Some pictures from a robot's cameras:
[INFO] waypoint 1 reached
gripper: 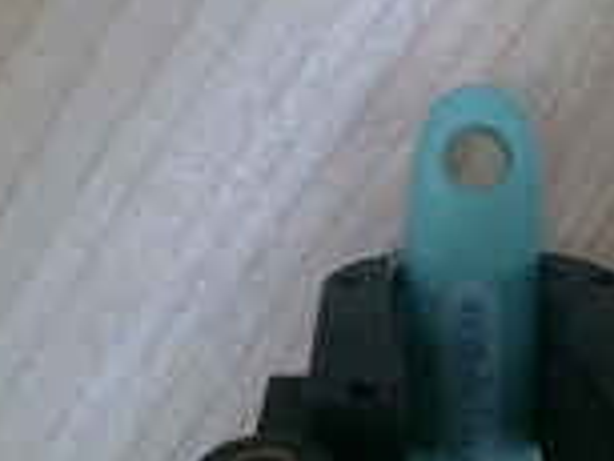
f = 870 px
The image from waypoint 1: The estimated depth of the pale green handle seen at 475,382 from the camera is 4 in.
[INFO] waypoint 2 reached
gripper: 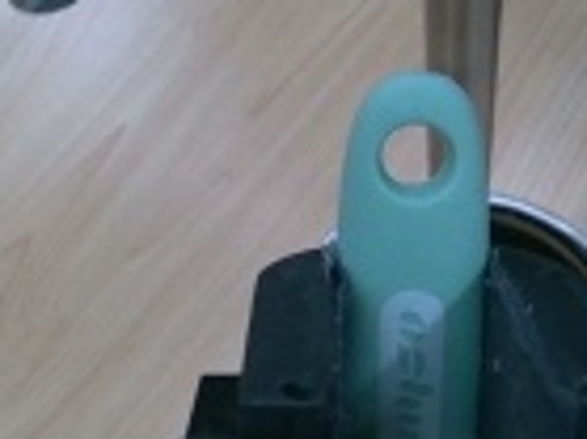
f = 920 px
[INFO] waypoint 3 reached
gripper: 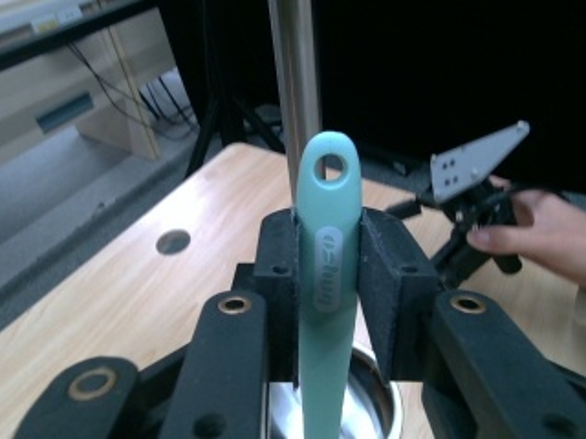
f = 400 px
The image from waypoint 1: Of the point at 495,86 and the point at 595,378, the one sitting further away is the point at 495,86.
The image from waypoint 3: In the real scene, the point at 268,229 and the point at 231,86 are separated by 59 in, point to point.
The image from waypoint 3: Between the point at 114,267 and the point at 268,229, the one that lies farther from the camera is the point at 114,267.
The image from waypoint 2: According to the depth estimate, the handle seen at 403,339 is 4 in from the camera.
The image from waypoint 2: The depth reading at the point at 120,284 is 16 in.
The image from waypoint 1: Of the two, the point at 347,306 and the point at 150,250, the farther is the point at 150,250.
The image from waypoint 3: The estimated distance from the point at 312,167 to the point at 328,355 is 3 in.
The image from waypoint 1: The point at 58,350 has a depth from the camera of 5 in.
